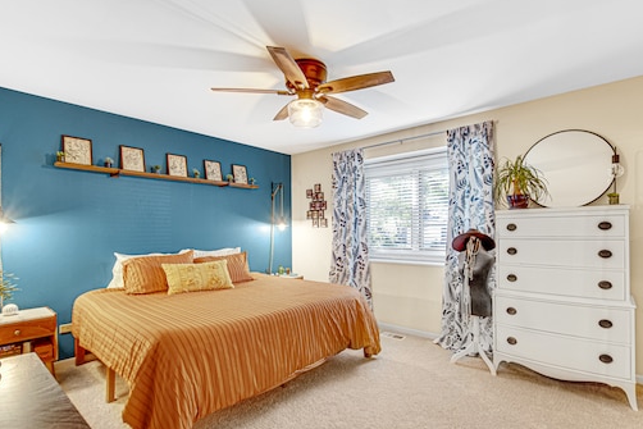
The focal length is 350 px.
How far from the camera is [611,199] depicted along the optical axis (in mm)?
2591

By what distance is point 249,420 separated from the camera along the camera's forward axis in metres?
2.25

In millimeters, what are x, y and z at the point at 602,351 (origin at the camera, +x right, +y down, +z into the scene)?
(1997, 974, 2338)

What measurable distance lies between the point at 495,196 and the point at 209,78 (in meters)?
2.78

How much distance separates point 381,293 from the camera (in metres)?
4.36

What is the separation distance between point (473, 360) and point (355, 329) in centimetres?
119

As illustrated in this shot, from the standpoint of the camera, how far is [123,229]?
12.3ft

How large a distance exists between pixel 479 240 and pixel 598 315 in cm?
104

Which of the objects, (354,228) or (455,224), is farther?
(354,228)

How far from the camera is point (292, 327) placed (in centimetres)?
256

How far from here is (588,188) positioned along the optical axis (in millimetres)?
2862

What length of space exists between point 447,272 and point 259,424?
2365 millimetres

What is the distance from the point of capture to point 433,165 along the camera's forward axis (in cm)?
404

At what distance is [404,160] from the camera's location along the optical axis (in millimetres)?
4301

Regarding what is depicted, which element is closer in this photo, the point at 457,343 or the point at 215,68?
the point at 215,68

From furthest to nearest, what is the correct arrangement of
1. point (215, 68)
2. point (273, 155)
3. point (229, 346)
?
point (273, 155)
point (215, 68)
point (229, 346)

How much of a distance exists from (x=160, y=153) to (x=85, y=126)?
726 mm

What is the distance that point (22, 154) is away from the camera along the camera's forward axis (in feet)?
10.5

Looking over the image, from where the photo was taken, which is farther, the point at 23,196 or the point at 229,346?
the point at 23,196

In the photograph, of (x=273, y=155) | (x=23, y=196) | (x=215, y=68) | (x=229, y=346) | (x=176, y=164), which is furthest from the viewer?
(x=273, y=155)

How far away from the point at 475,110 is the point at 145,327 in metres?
3.42

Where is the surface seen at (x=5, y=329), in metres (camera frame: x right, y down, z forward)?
(-2.35, 0.87, 2.67)

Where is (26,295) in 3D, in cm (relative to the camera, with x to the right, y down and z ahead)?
(-257, 71, 312)
